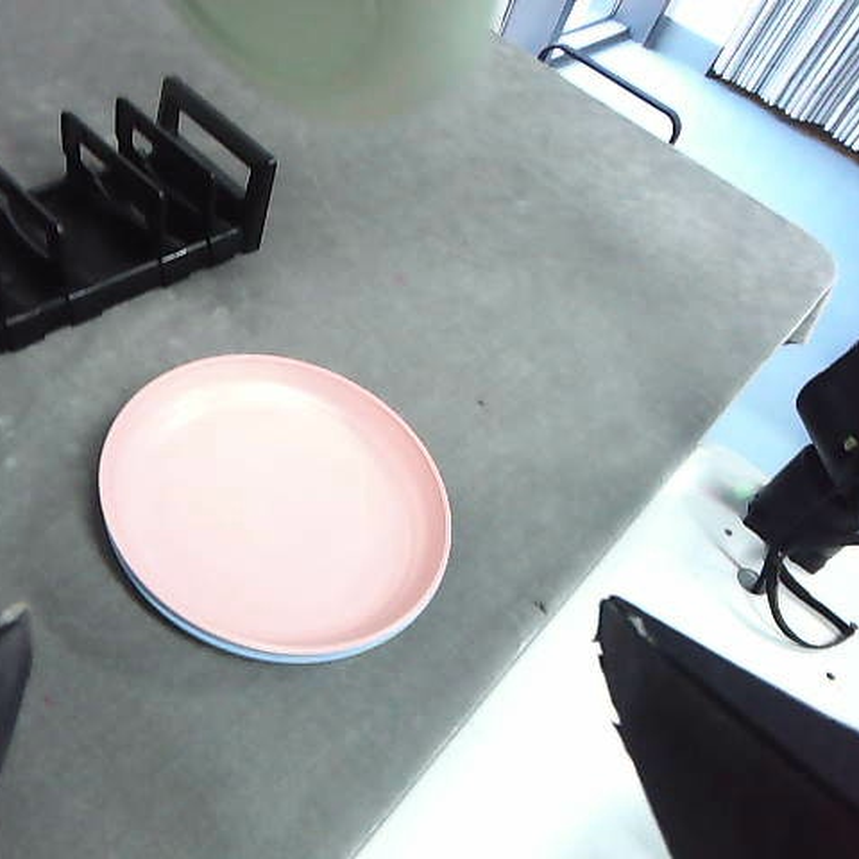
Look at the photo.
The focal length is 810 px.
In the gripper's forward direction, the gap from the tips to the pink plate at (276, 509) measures 32.8cm.
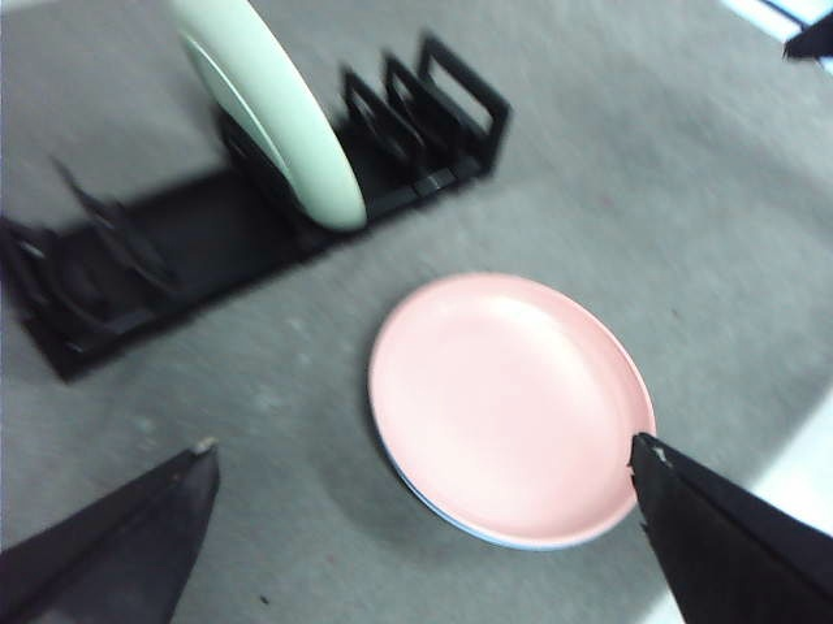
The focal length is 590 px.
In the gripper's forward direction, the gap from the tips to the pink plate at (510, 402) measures 28.1cm.
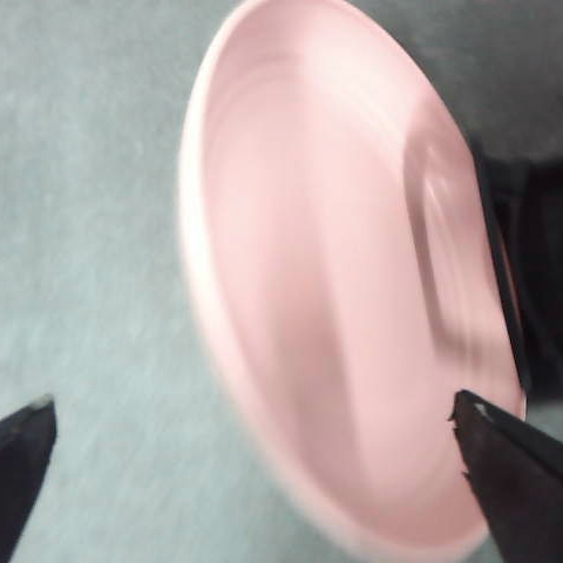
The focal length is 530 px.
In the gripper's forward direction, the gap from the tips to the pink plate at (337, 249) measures 10.8cm.
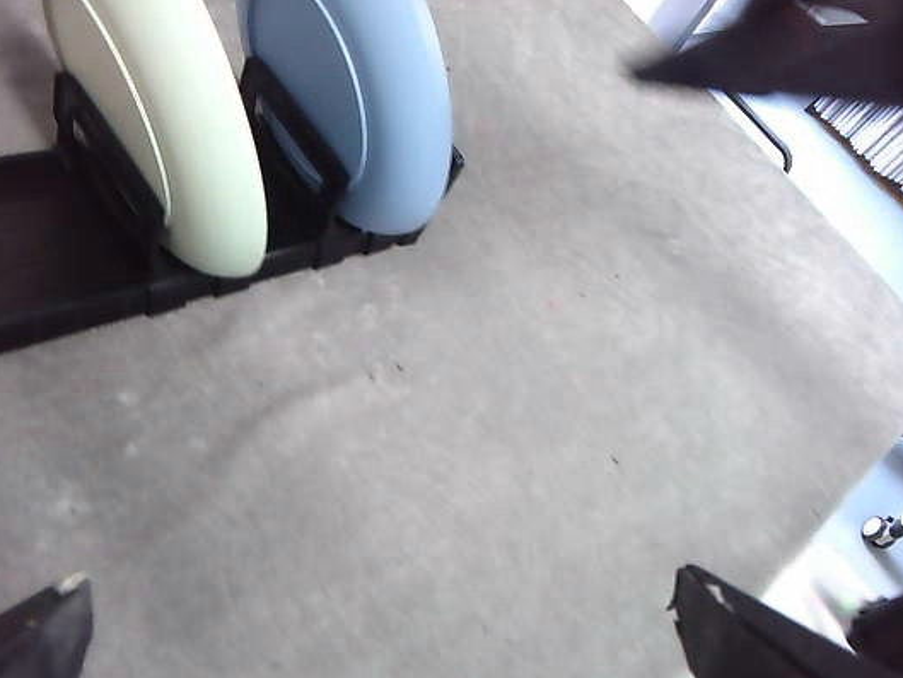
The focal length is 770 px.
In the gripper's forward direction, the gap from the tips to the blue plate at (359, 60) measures 31.4cm.
